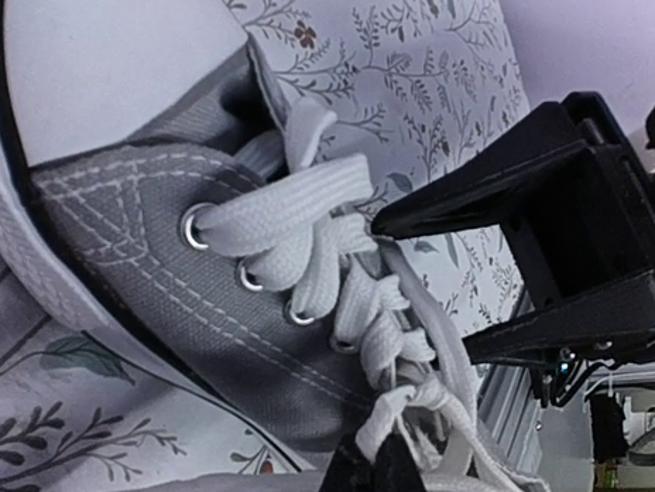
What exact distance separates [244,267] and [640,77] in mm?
620

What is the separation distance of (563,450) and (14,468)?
0.614 m

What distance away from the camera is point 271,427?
0.109 m

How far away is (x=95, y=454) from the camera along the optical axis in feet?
0.352

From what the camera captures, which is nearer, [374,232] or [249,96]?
[249,96]

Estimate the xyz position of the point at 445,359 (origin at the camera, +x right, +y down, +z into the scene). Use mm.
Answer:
(29, 28, 114)

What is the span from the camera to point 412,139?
268 millimetres

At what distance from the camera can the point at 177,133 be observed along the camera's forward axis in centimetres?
8.8

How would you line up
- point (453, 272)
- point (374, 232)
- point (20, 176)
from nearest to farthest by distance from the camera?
point (20, 176)
point (374, 232)
point (453, 272)

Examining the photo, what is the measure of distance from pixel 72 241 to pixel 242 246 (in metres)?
0.032

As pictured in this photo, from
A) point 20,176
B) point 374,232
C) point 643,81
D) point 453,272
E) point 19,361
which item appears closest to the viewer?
point 20,176

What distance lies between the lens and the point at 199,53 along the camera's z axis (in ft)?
0.303

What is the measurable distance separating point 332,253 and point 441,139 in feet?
0.738

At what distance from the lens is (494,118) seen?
412mm

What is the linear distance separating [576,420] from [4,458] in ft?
2.300

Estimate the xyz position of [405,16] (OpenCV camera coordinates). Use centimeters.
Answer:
(4.9, -14.7, 28.1)

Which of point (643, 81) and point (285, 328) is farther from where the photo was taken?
point (643, 81)

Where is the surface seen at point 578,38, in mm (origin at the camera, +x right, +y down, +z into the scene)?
(319, -263, 517)

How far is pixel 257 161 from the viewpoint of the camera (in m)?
0.103

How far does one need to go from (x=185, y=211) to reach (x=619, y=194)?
142mm

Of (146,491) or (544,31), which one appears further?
(544,31)

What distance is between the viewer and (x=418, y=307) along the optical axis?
115 millimetres

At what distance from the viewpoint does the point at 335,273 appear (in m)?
0.102
